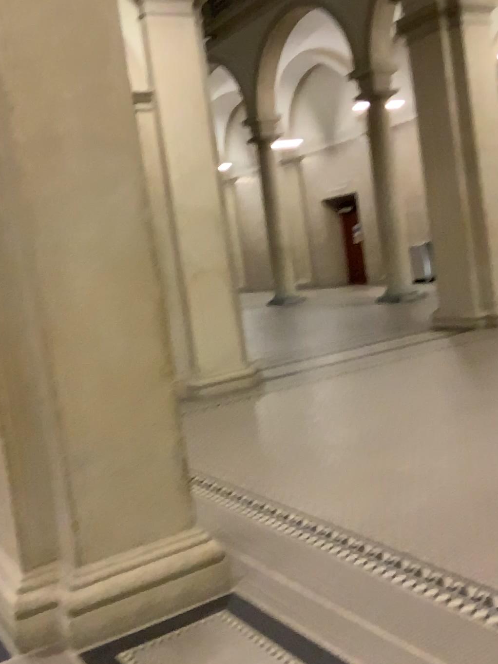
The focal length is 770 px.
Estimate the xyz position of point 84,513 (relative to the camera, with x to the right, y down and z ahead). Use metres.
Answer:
(-0.69, 0.75, 3.24)

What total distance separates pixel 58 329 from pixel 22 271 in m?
0.29

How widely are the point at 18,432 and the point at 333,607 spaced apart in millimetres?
1468

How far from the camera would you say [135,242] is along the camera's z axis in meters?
3.26

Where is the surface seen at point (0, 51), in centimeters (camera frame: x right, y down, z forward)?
(-98, -110, 295)

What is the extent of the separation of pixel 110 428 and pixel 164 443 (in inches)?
10.2

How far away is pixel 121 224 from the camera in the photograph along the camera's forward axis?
3.23 meters

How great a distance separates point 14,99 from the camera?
2.99 m

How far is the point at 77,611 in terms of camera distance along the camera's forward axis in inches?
124

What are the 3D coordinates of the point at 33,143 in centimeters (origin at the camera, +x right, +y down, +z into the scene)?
(-87, -76, 303)

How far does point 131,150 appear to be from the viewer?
3245mm

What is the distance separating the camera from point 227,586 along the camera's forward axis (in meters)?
3.34

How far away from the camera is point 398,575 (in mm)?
3253

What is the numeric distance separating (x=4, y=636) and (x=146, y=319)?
4.64ft

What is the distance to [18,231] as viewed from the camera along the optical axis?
312cm

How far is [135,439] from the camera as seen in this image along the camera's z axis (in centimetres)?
328

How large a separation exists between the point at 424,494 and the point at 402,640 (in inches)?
56.8
